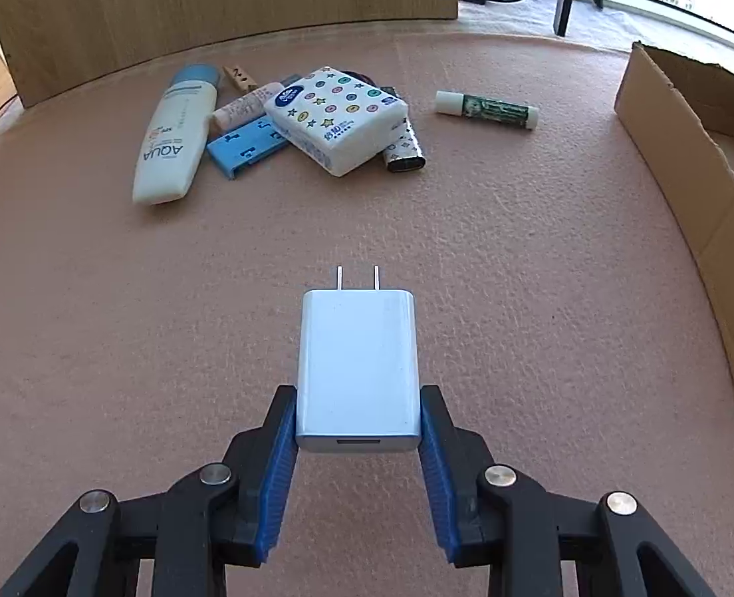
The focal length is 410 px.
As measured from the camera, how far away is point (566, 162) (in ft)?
0.751

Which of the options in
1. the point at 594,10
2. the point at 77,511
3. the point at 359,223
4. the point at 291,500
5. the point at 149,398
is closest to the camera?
the point at 77,511

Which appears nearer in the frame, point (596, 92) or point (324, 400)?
point (324, 400)

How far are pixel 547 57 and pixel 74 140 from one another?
443 millimetres

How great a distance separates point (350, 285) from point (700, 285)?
20.2cm

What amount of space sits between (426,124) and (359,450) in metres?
0.215

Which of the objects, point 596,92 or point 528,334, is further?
point 596,92

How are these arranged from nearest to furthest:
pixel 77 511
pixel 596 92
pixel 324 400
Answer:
pixel 77 511, pixel 324 400, pixel 596 92

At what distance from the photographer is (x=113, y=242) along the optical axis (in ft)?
0.708

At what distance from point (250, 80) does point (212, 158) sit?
87 millimetres

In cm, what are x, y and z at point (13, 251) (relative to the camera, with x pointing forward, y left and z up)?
(22.2, 26.6, 3.4)

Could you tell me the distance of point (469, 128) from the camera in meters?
0.246

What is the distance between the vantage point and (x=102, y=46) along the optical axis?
1.076ft

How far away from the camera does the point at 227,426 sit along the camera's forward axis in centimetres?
16.0

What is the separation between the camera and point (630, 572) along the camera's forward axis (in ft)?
0.158

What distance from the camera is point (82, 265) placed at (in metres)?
0.208

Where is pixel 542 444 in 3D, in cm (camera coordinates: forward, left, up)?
(14.9, -7.2, -6.0)

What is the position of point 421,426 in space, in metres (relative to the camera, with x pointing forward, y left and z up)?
(0.105, -0.015, -0.034)

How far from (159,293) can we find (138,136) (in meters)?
0.165

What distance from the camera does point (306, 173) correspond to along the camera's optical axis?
0.232m

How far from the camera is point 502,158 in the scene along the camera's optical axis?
0.230 m

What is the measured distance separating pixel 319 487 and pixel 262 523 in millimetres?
83

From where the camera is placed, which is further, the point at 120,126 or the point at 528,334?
the point at 120,126
